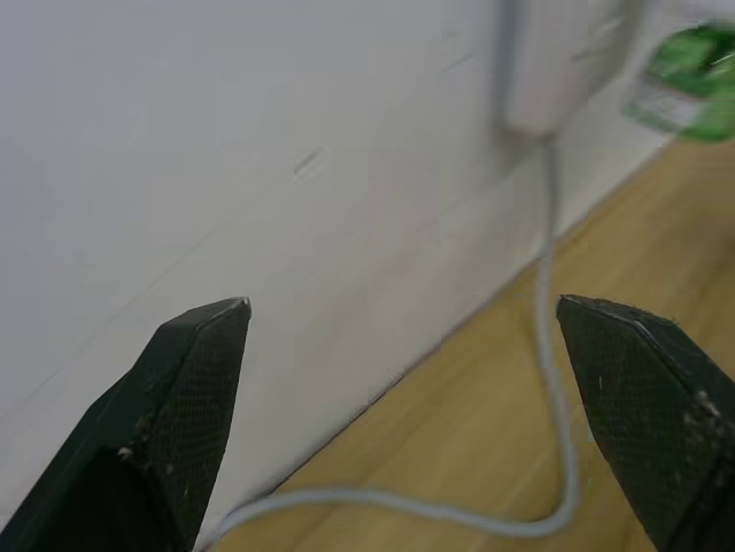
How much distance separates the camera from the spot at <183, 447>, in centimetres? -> 6.7
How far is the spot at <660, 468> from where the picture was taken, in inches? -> 2.7
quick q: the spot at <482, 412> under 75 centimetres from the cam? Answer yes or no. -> yes
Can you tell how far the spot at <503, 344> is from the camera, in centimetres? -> 34.2
